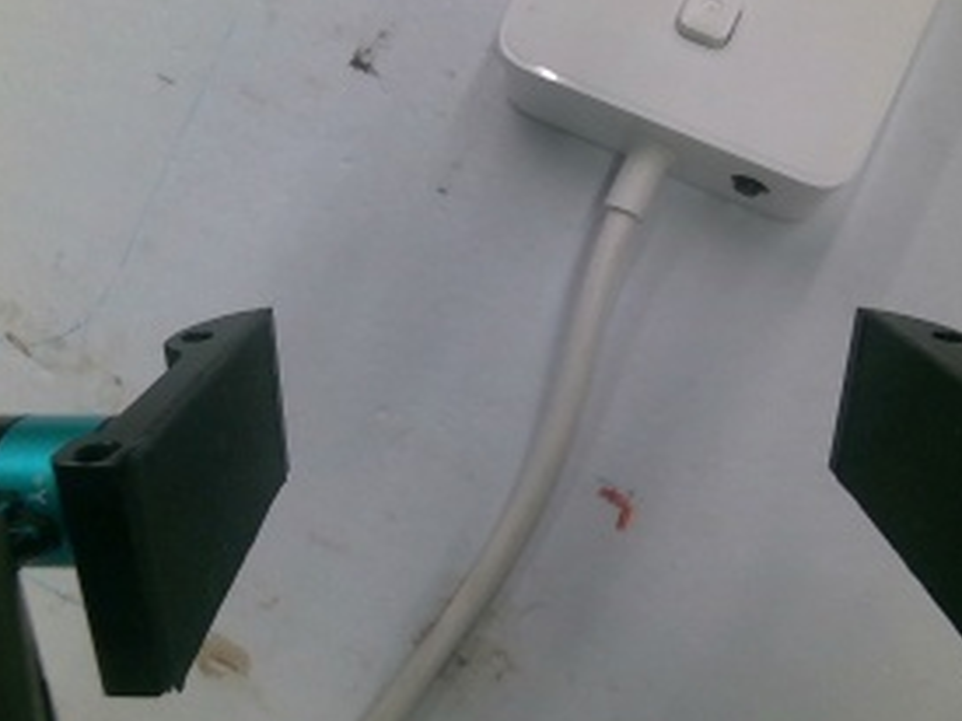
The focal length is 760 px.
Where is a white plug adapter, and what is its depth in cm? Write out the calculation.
Location: (711, 40)
Edge pixels: (508, 71), (904, 71)
Size in pixels = 904 - 508 = 396 px
Actual size ≈ 8.5 cm
Distance from the camera = focal length * actual size / size in pixels = 760 * 8.5 / 396 = 16.3 cm
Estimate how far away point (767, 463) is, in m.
0.18
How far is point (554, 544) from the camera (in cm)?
18.9
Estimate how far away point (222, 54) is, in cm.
21.3
